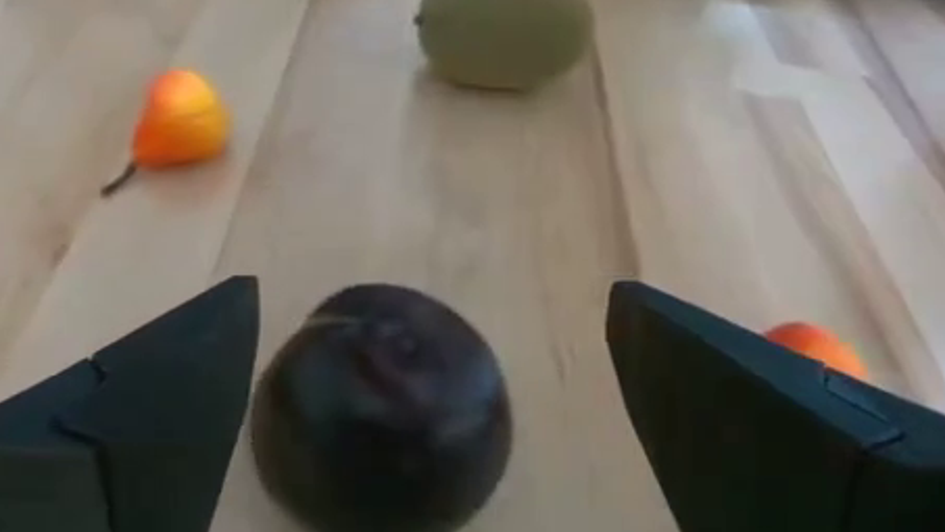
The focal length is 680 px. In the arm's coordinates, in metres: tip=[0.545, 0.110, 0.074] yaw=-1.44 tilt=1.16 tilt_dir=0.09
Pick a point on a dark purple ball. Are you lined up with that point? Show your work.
Dark purple ball: pixel (384, 393)
Where the gripper would land if lowered vertically: (423, 395)
Gap right in the image: about -0.007 m
Gap up in the image: about 0.000 m
Image right, in the arm's axes = (cos(yaw), sin(yaw)) = (cos(-1.44), sin(-1.44)) = (0.130, -0.991)
Image up, in the arm's axes = (-sin(yaw), cos(yaw)) = (0.991, 0.130)
Move = gap right * image right + gap up * image up = -0.007 * (0.130, -0.991) + 0.000 * (0.991, 0.130) = (-0.001, 0.007) m
Target = tip + move = (0.545, 0.110) + (-0.001, 0.007) = (0.544, 0.117) m
Length of the move = sqrt((-0.001)^2 + 0.007^2) = 0.007 m
Lined up (within 0.02 m)? 0.007 < 0.02, so yes
